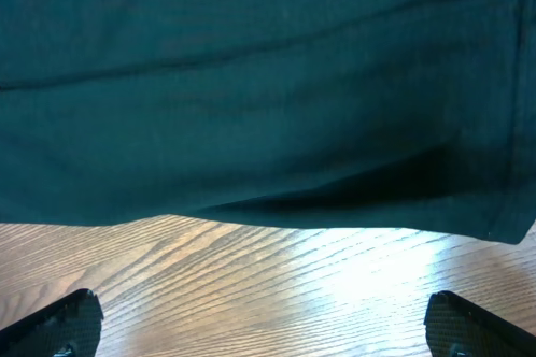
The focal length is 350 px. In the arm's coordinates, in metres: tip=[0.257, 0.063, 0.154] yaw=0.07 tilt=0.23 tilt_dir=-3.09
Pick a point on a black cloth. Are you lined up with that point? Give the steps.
Black cloth: pixel (326, 108)
Going straight down, the gripper lands at: (319, 137)
Error right in the image ≈ 0.003 m
Error up in the image ≈ 0.020 m
Image right, in the arm's axes = (cos(yaw), sin(yaw)) = (cos(0.07), sin(0.07)) = (0.998, 0.070)
Image up, in the arm's axes = (-sin(yaw), cos(yaw)) = (-0.070, 0.998)
Move = error right × image right + error up × image up = 0.003 × (0.998, 0.070) + 0.020 × (-0.070, 0.998) = (0.002, 0.020) m
New position = tip + move = (0.257, 0.063) + (0.002, 0.020) = (0.259, 0.083) m
Length of the move = √(0.002² + 0.020²) = 0.02010 m
Lined up (within 0.02 m)? 0.02010 ≥ 0.02, so no
